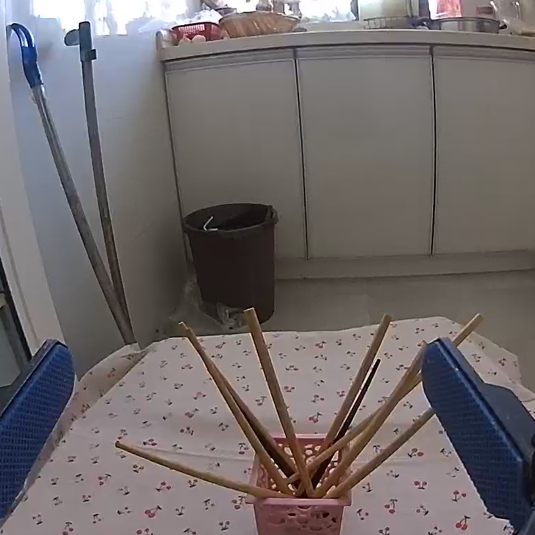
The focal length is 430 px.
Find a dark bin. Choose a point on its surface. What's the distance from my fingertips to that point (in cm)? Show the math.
Where the fingertips would meet: at (249, 337), depth ≈ 13.1 cm
Dark bin: at (228, 237), depth ≈ 106.5 cm
Ahead = object depth - fingertip depth = 106.5 - 13.1 = 93.4 cm
Right of the fingertips ≈ -5.2 cm
Down from the fingertips ≈ -0.5 cm
Distance = √(ahead² + right² + down²) = √(93.4² + (-5.2)² + (-0.5)²) = 93.5 cm
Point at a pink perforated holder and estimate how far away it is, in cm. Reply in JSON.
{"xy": [294, 526], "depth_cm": 27.6}
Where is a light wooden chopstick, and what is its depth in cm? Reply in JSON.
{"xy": [259, 492], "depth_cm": 27.1}
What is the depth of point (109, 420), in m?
0.494
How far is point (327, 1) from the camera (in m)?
1.615
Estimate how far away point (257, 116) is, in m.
1.239
